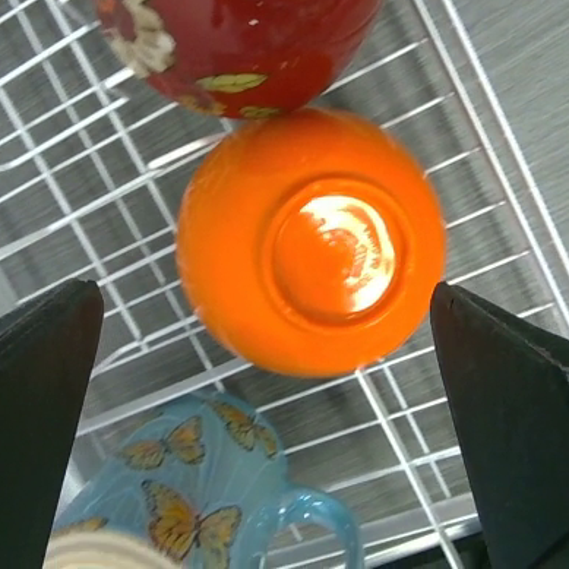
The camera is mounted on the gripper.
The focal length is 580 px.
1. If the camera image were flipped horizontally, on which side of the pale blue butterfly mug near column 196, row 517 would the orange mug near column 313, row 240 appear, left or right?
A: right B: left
B: left
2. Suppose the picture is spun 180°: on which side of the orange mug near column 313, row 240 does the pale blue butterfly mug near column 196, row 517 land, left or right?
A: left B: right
B: right
